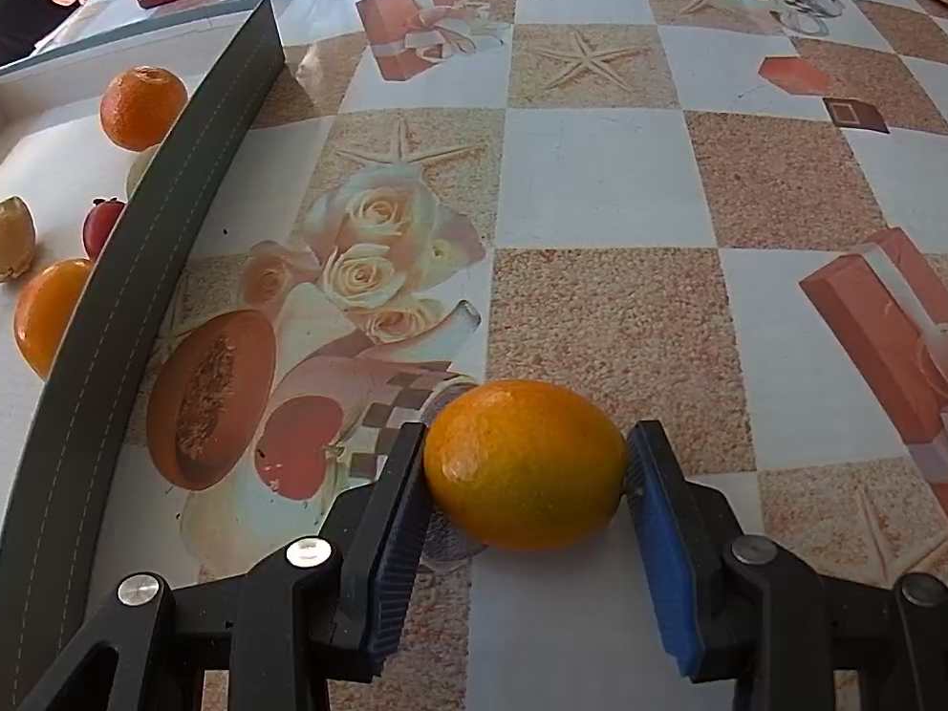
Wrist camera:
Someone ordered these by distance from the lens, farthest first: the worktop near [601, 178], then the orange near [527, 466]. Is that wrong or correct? correct
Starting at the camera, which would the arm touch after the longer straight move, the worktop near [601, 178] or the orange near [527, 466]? the worktop
